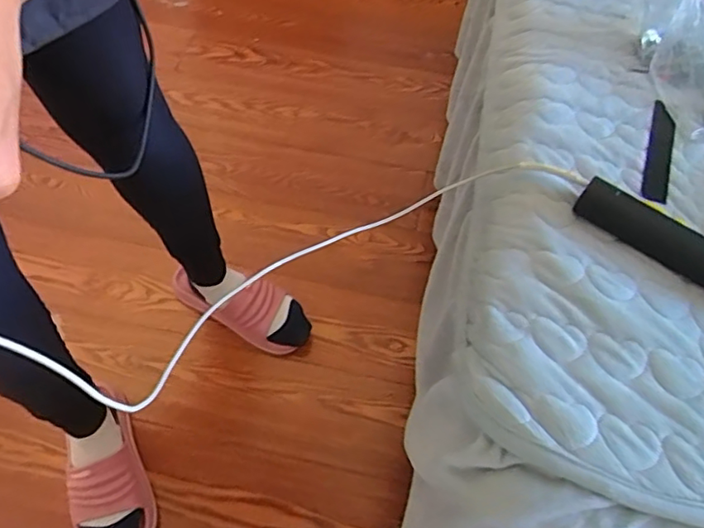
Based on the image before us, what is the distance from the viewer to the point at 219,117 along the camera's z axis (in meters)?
1.146

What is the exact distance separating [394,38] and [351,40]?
0.402 ft

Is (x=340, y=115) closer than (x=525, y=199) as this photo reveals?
No

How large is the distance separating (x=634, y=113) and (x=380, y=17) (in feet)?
3.322

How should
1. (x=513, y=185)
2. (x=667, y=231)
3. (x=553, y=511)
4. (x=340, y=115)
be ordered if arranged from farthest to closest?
(x=340, y=115) → (x=513, y=185) → (x=667, y=231) → (x=553, y=511)

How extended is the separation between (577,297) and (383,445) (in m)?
0.486

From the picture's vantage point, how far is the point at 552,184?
50.7 centimetres

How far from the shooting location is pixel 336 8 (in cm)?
151.6

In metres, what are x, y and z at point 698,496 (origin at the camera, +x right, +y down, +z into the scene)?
(0.226, 0.152, 0.366)

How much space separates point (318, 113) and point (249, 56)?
0.228 meters

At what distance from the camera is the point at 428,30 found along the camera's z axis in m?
1.345

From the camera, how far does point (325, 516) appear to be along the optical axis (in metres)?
0.784

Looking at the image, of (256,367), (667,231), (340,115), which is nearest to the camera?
(667,231)

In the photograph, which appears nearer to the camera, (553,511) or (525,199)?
(553,511)

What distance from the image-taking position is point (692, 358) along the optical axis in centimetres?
42.0

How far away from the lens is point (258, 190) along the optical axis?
3.455 feet

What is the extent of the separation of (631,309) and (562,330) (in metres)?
0.062

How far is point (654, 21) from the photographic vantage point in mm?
634

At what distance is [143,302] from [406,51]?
849 mm

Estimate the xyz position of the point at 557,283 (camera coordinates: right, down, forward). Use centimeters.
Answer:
(16.6, 1.6, 45.3)

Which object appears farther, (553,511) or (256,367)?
(256,367)

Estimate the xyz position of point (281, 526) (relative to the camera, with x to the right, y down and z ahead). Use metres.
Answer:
(-0.097, 0.362, 0.776)

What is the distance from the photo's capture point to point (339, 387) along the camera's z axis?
887 millimetres
